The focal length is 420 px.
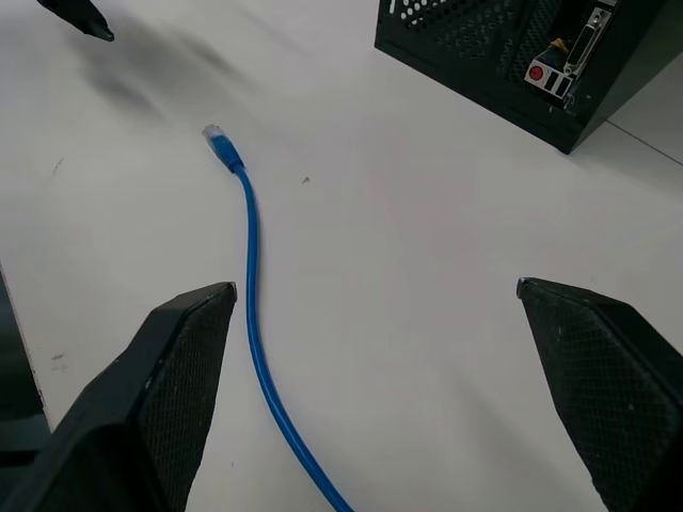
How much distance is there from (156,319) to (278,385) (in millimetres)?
114

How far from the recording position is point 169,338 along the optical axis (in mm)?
69

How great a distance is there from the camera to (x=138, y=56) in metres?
0.321

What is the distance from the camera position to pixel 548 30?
25.3 centimetres

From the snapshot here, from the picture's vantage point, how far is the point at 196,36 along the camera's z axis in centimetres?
34.1

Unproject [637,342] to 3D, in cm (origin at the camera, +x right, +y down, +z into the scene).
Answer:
(4.8, 1.4, 6.6)

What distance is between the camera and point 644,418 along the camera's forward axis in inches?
2.42

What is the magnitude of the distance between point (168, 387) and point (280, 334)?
0.131m

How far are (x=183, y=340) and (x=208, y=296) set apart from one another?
18 millimetres

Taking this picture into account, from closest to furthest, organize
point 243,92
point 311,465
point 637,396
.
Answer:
point 637,396 → point 311,465 → point 243,92

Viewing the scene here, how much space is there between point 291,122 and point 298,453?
0.686 feet

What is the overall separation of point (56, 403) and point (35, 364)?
23mm

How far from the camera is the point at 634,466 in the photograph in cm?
6.3

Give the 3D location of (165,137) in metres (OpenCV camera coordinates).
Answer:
(-0.110, -0.077, 0.271)

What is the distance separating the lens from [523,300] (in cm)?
9.9

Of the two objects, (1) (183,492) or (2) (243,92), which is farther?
(2) (243,92)

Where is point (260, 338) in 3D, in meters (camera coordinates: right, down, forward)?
(-0.034, 0.038, 0.193)

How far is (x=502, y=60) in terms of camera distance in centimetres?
28.4

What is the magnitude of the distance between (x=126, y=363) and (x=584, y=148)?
315 mm

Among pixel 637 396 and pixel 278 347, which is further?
pixel 278 347

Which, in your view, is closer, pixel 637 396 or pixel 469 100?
pixel 637 396

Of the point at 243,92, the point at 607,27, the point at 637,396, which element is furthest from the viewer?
the point at 243,92

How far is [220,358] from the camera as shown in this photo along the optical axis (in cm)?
9.2
